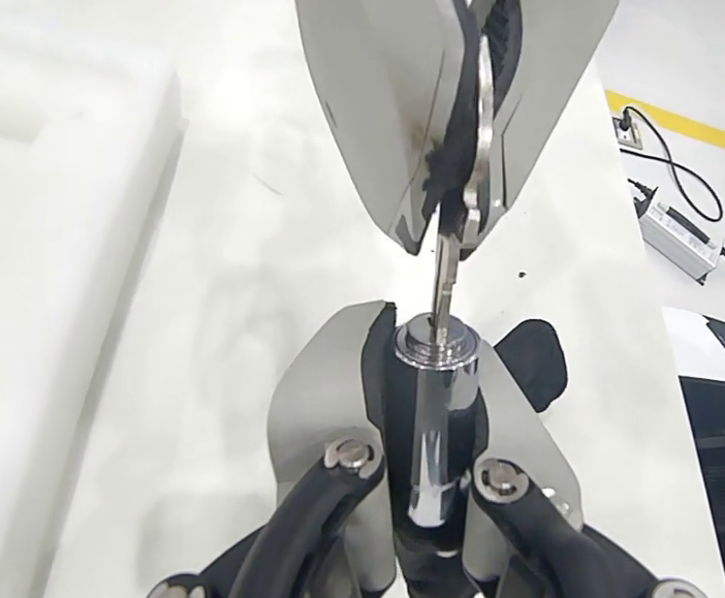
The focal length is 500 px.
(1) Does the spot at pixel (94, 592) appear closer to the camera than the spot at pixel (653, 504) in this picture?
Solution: yes
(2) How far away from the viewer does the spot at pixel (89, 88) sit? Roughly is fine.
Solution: 274 millimeters
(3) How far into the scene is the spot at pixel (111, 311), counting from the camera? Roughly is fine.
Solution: 243 millimeters
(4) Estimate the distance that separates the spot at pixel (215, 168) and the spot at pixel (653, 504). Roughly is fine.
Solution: 338 millimeters
